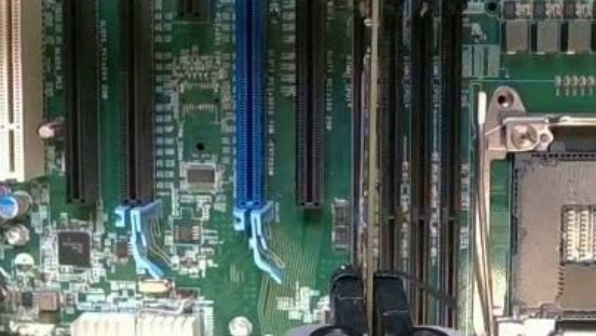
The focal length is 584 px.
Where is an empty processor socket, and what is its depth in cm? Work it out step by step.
Position in the image: (583, 231)
Edge pixels: (586, 314), (589, 152)
Size in pixels = √((589 - 586)² + (314 - 152)²) = 162 px
True size ≈ 5.6 cm
Depth = focal length · true size / size in pixels = 584 · 5.6 / 162 = 20.2 cm
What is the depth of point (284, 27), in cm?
20.5
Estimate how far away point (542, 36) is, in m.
0.20
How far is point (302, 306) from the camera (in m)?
0.21
